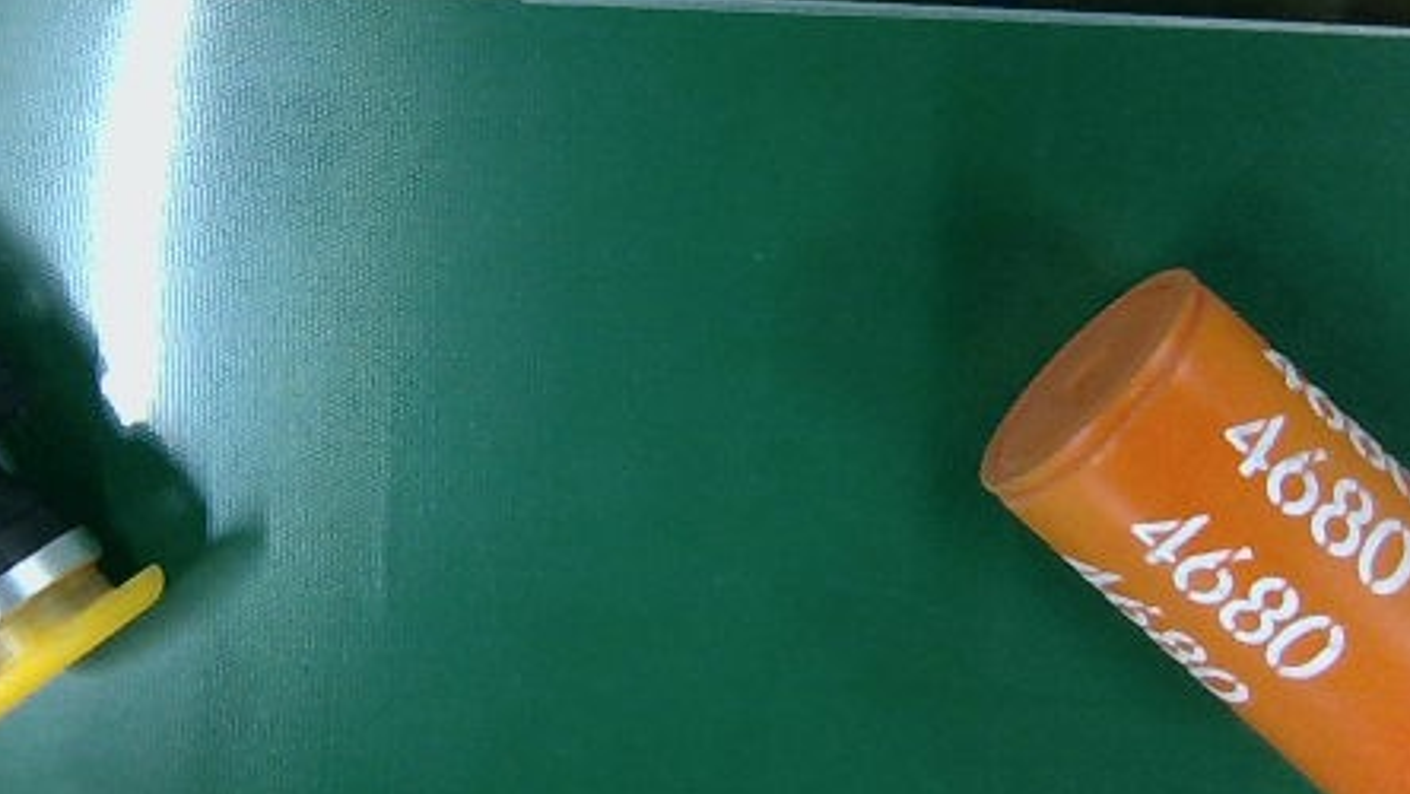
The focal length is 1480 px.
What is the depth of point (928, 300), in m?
0.249
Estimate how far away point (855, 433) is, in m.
0.254
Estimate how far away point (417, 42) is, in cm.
24.3
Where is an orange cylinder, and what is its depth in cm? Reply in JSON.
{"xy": [1192, 474], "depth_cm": 20.5}
